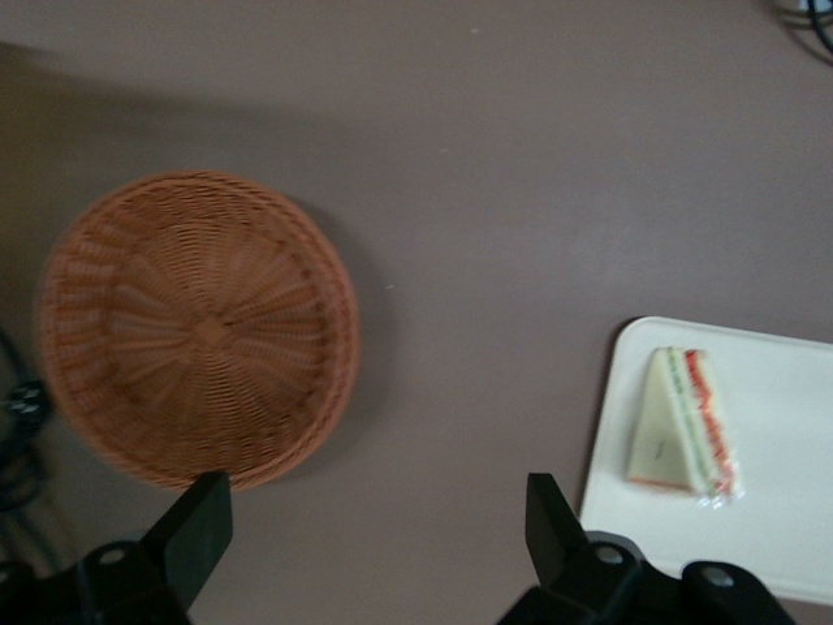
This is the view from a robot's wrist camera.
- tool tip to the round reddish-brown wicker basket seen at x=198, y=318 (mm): 389
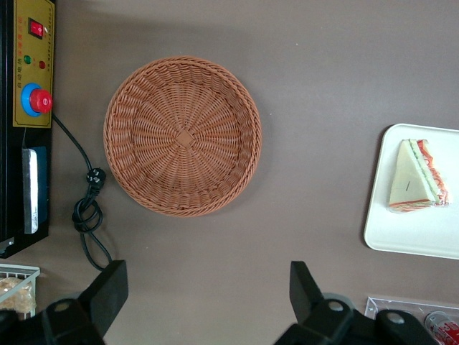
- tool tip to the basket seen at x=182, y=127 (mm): 421
